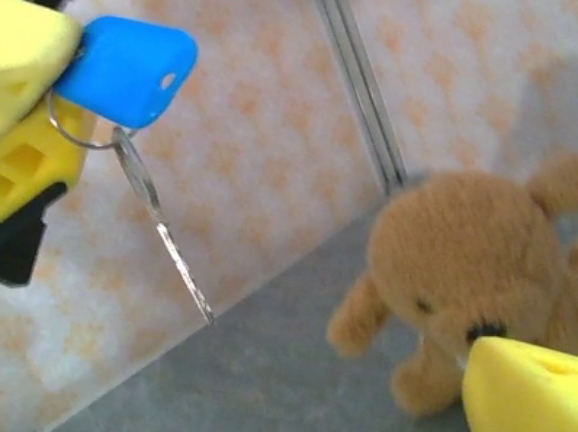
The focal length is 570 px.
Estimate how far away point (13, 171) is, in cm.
14.9
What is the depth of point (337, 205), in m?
0.913
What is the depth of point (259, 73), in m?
0.833
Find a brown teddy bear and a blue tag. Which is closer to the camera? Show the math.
Brown teddy bear: at (468, 261), depth: about 33.5 cm
Blue tag: at (129, 68), depth: about 11.6 cm
Comparison: 11.6 < 33.5
Closer to the camera: blue tag
